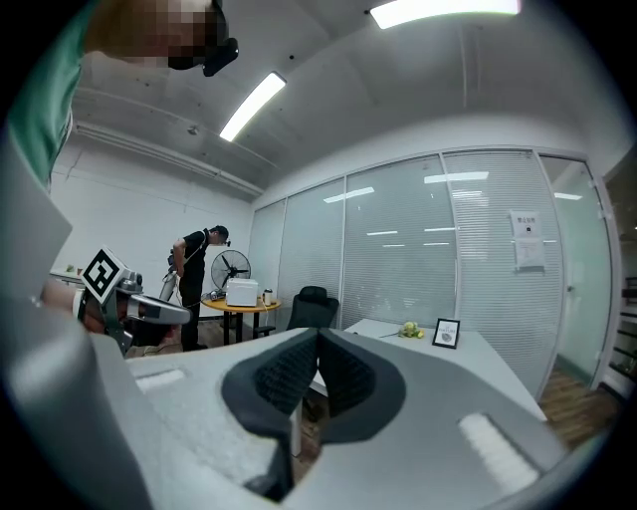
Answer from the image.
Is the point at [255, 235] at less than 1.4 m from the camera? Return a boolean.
false
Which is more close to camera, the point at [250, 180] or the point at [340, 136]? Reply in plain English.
The point at [340, 136] is closer.
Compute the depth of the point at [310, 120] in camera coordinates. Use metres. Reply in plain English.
Approximately 2.18 m.
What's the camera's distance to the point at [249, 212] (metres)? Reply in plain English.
Maybe 3.28 m.
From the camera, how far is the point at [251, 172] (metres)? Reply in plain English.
Roughly 3.14 m.
